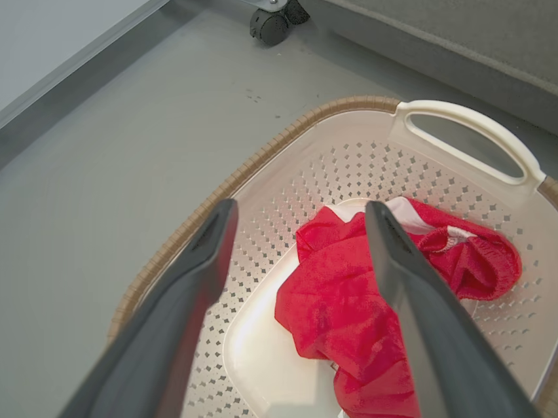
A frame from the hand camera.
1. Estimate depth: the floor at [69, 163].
about 19.9 inches
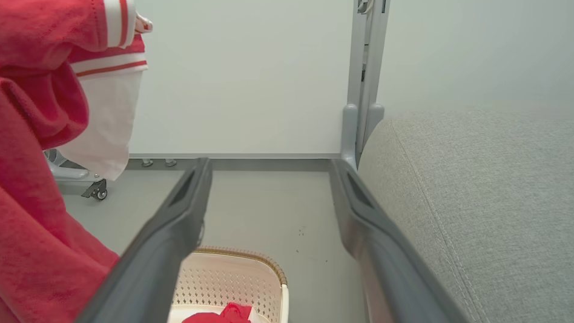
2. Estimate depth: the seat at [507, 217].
about 11.9 inches
